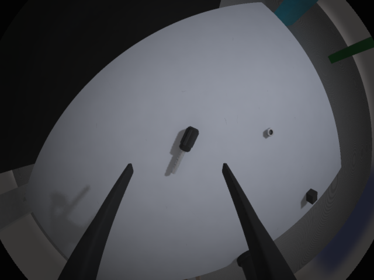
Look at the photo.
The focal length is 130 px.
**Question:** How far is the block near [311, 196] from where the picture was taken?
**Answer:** 22.8 cm

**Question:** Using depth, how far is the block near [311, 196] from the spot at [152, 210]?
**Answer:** 43.1 cm

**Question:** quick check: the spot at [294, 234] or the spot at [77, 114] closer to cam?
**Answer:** The spot at [77, 114]

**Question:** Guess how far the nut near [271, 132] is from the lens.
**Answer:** 23.7 cm

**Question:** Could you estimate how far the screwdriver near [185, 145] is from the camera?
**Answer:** 22.1 cm

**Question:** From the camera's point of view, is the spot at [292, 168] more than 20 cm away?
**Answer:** Yes

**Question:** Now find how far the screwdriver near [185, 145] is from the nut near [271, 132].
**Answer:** 18.1 cm

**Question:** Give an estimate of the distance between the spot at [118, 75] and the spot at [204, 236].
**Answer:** 42.6 cm

